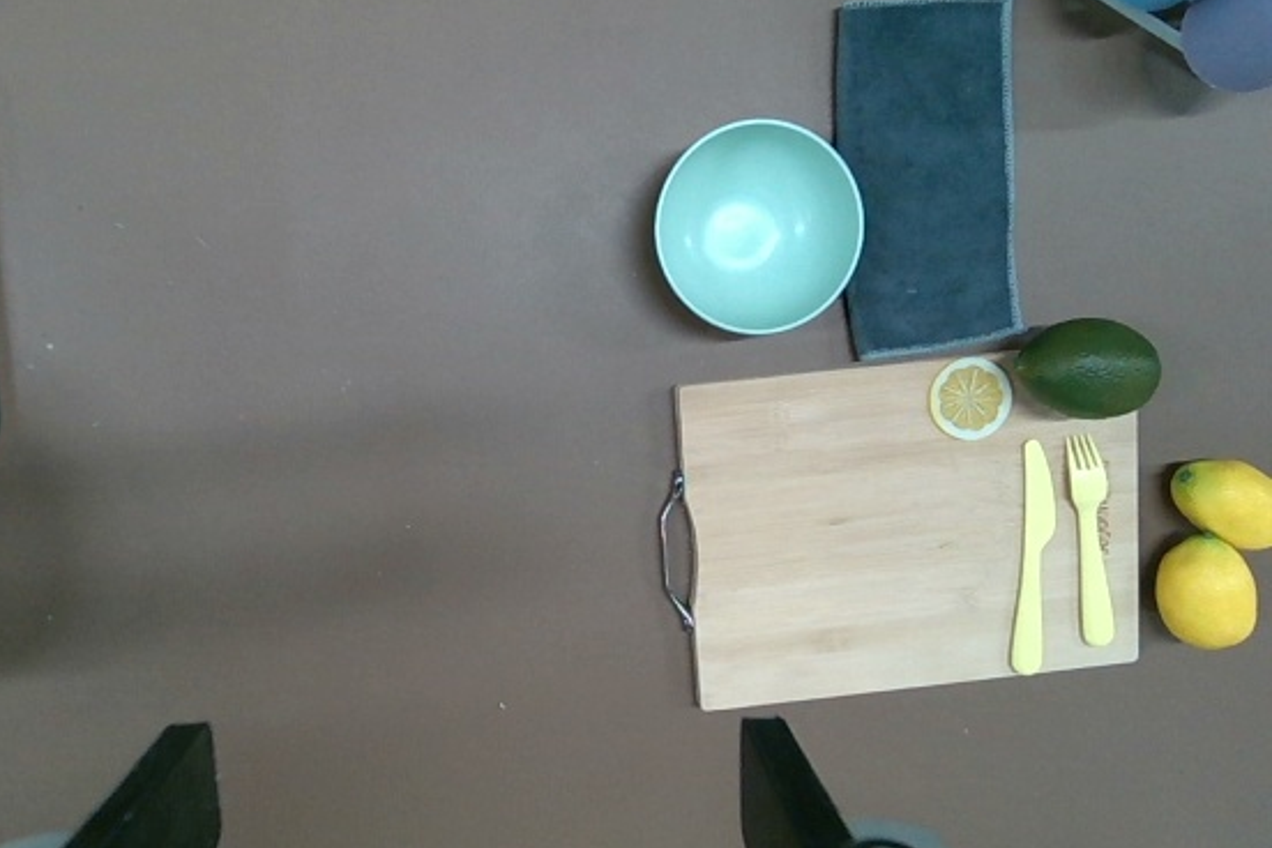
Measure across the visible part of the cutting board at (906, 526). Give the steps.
True span ≈ 32.0 cm
Edges: (695, 545), (1134, 506)
Span in pixels = √((1134 − 695)² + (545 − 506)²) = 441 px
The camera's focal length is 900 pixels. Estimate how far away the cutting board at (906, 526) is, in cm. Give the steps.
Depth = focal length × true span ÷ span in pixels = 900 × 32.0 ÷ 441 = 65.3 cm
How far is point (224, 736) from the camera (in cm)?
63.6
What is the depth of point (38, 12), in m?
0.573
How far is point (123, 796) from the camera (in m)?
0.123
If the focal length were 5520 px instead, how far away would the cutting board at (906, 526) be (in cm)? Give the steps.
Depth = focal length × true span ÷ span in pixels = 5520 × 32.0 ÷ 441 = 400.5 cm
